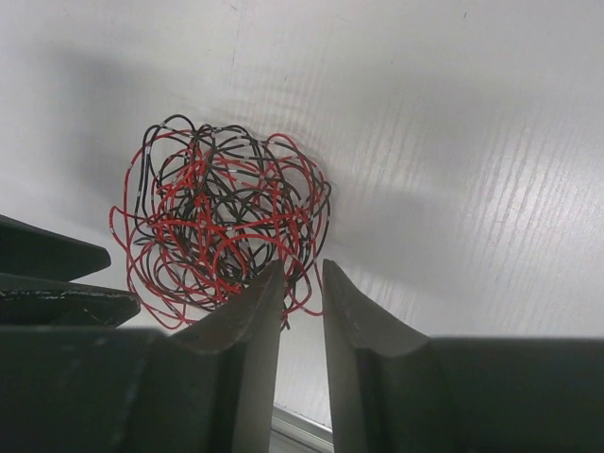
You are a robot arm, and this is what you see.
Can you estimate how far pixel x=238, y=177 is from pixel x=90, y=376? Report lengths in mm. Return JSON.
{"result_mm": 192}
Work out how far pixel x=488, y=216 is from the camera's viewpoint. Report lengths in mm. Return JSON.
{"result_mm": 178}
When you look at this photo, can you tell me which of the two, pixel x=165, y=321 or pixel x=361, y=224, is positioned farther away from the camera that took it? Return JSON.
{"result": "pixel x=165, y=321"}
Compute the depth of pixel x=90, y=376 in camera coordinates. Report lengths in mm. Return JSON.
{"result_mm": 31}
What's the camera's distance to pixel x=189, y=109? Report lengths in mm. Return JSON.
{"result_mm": 224}
What is the depth value of pixel x=299, y=222? Report lengths in mm. Return JSON.
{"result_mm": 200}
Has pixel x=238, y=177 got more than 470 mm of space between it and the camera? Return JSON.
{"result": false}
